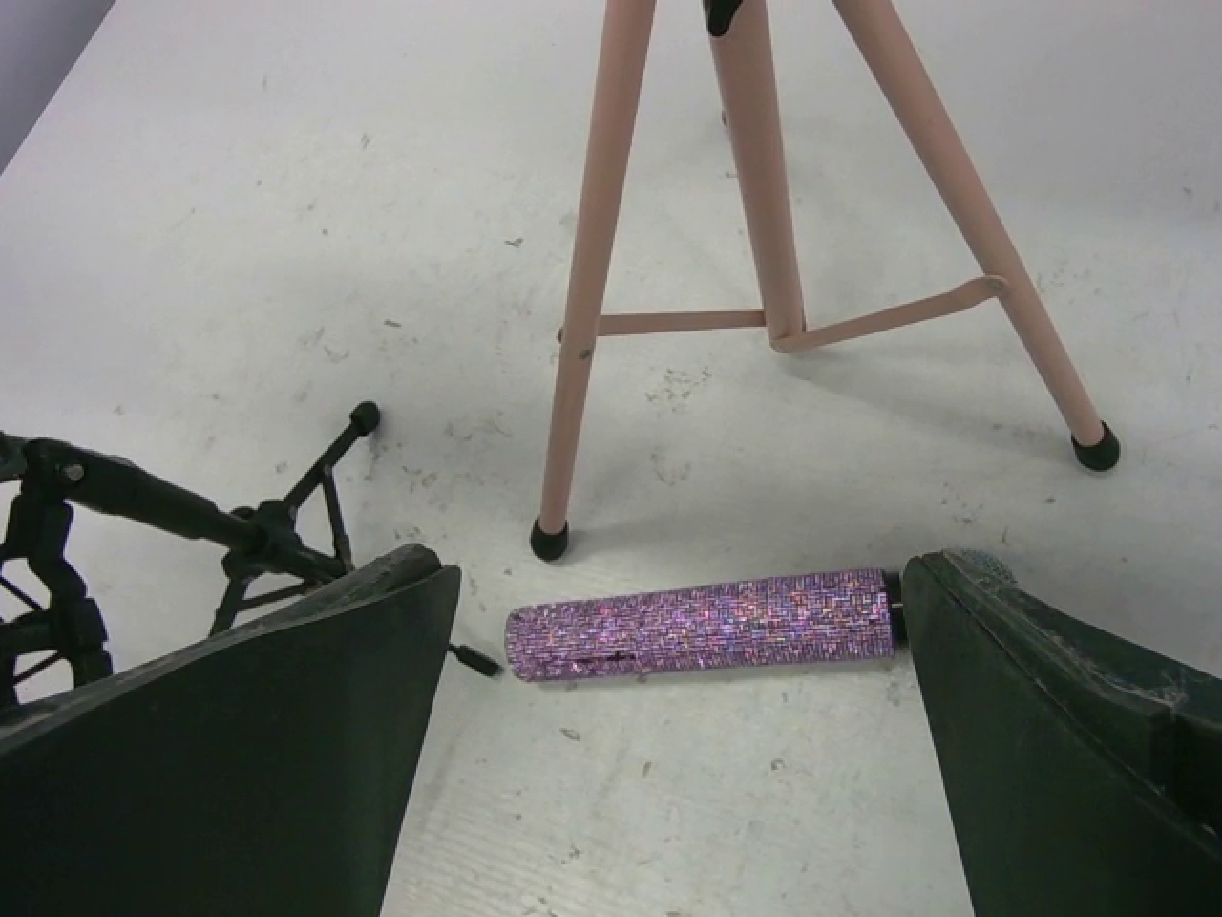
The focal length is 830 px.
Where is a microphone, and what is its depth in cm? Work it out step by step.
Location: (823, 616)
Opposite edges: (700, 587), (708, 669)
Size in the image = sqrt((708 - 700)^2 + (669 - 587)^2) = 82 px
Real size ≈ 3.8 cm
Depth = focal length * real size / size in the image = 830 * 3.8 / 82 = 38.5 cm
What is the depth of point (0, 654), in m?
0.274
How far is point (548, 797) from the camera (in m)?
0.405
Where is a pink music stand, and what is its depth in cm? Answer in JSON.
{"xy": [1093, 449], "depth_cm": 39.6}
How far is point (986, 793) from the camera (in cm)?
11.0
